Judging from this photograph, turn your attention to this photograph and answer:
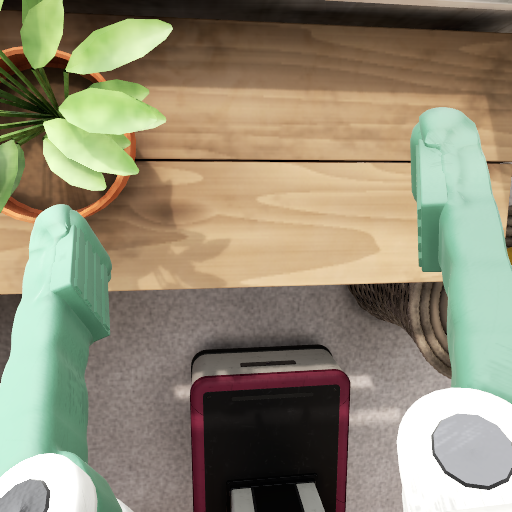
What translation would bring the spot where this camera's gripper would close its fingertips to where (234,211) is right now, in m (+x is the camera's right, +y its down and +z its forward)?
(-0.022, -0.033, 0.354)

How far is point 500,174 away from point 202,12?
40.9 cm

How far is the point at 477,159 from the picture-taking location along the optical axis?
0.101 meters

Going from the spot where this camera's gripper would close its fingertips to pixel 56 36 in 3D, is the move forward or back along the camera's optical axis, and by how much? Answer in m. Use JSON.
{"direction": "forward", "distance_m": 0.110}

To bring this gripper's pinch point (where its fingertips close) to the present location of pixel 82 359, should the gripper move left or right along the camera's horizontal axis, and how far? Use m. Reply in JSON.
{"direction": "left", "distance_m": 0.040}

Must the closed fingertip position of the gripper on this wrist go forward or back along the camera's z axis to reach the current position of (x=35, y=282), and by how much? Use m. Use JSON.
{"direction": "back", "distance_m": 0.022}

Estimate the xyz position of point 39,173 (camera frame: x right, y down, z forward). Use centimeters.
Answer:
(-18.9, -7.2, 36.7)

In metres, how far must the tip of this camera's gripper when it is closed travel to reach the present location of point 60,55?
0.284

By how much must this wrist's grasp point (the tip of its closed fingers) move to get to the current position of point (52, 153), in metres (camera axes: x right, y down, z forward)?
(-0.119, -0.043, 0.118)

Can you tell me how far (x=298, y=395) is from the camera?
3.262ft

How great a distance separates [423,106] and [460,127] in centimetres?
43.7

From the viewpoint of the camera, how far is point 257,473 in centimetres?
101.7

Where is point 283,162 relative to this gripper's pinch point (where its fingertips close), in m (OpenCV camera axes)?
(0.035, -0.089, 0.352)

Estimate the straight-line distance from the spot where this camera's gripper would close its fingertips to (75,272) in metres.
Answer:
0.055

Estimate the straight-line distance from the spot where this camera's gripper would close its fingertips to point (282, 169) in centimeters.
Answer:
36.3

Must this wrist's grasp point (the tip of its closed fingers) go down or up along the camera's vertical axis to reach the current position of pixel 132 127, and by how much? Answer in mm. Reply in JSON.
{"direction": "up", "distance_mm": 47}

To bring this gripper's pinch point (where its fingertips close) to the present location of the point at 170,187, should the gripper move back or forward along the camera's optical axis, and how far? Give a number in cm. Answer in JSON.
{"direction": "forward", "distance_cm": 34.0}

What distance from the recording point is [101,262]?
0.452ft

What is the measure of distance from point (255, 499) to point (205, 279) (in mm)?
707

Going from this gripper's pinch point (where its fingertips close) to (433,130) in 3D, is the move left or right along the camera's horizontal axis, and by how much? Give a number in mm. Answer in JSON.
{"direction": "right", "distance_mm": 49}
